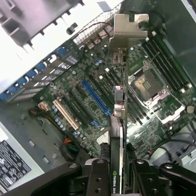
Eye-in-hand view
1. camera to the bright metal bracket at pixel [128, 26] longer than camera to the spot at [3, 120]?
no
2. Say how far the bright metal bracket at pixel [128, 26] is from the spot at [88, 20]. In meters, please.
0.137 m
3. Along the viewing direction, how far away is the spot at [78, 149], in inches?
14.9 in
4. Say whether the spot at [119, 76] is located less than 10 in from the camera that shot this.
no
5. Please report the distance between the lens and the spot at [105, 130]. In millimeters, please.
395 mm
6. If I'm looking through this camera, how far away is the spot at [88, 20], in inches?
9.0 in
